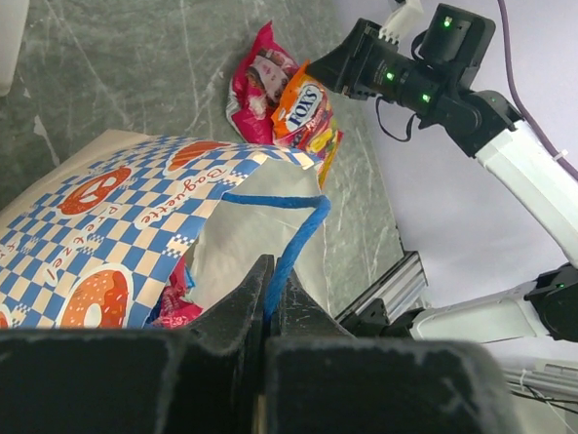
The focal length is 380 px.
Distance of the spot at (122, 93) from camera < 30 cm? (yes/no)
no
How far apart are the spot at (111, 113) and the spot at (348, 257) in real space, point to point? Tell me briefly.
Looks like 47.6 cm.
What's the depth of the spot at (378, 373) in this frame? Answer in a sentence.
I'd estimate 3.1 cm.
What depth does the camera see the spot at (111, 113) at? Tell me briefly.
45.7 cm from the camera.
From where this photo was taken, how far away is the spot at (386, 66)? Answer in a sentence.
That's 49.6 cm.
